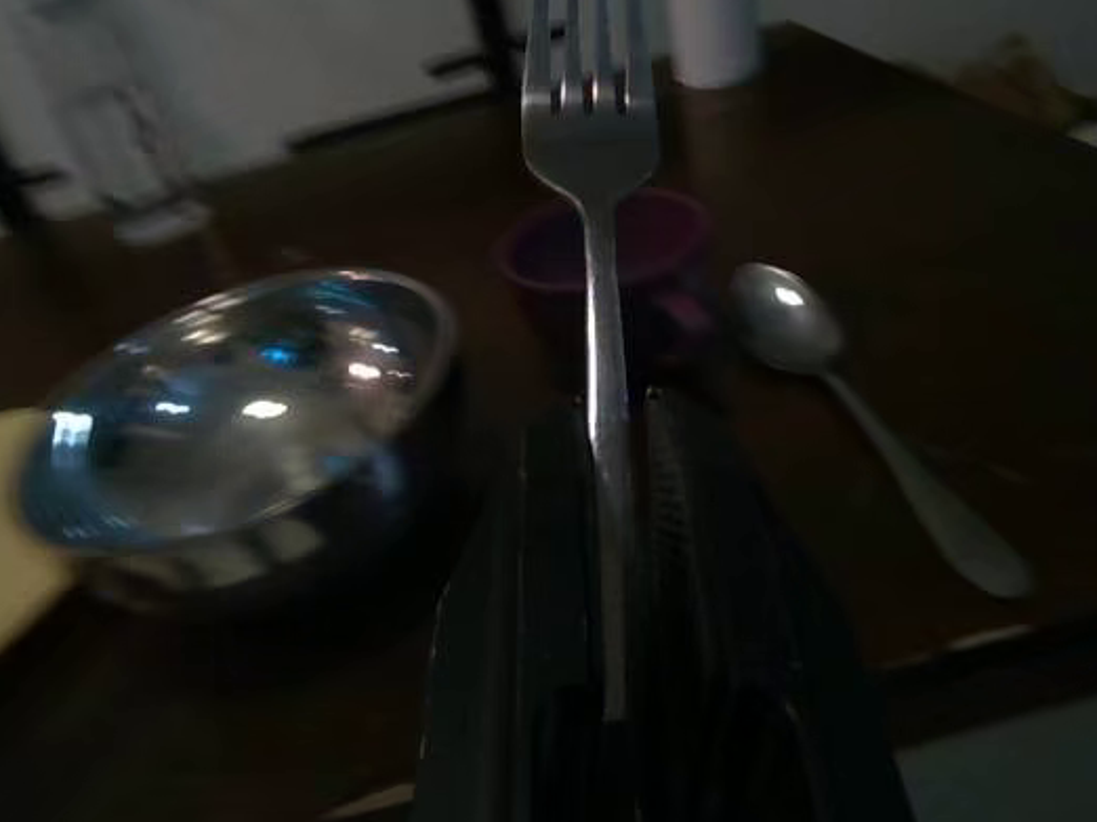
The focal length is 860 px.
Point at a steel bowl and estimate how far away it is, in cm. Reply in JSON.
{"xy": [253, 442], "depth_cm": 34.6}
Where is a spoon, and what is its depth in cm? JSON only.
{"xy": [791, 331], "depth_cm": 36.0}
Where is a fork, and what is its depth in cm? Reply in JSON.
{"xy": [589, 137], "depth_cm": 14.2}
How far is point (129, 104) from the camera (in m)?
0.66
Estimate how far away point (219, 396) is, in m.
0.36
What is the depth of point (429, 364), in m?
0.31
